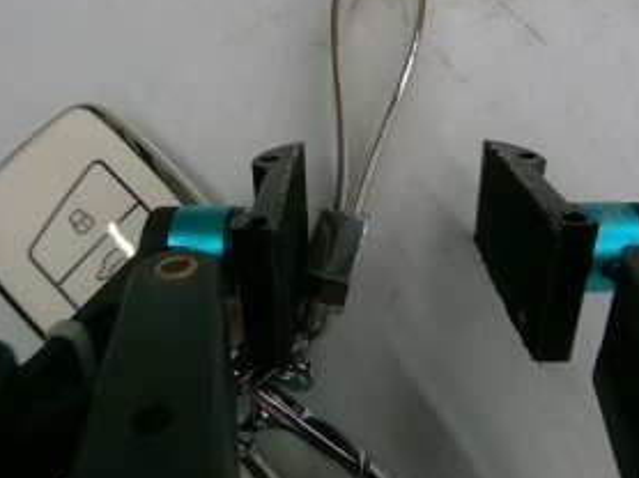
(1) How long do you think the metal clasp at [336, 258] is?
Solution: Around 17 mm.
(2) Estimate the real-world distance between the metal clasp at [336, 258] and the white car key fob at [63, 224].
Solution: Around 61 mm.
